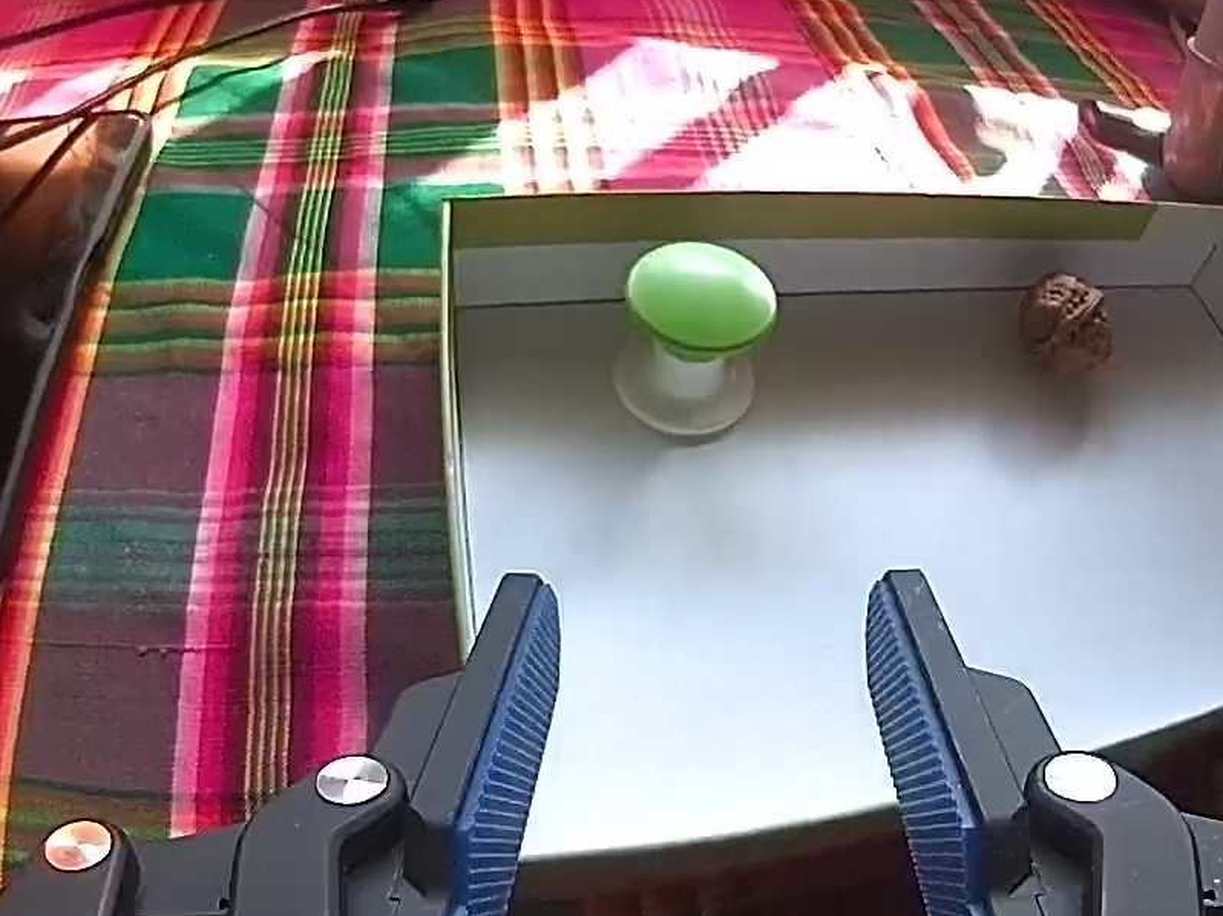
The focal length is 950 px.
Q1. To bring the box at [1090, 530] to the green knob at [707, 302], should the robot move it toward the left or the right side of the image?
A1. Left

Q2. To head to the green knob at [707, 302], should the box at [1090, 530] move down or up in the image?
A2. Up

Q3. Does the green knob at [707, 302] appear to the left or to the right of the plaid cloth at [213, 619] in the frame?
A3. Right

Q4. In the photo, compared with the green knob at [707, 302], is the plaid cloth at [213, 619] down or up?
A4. Down

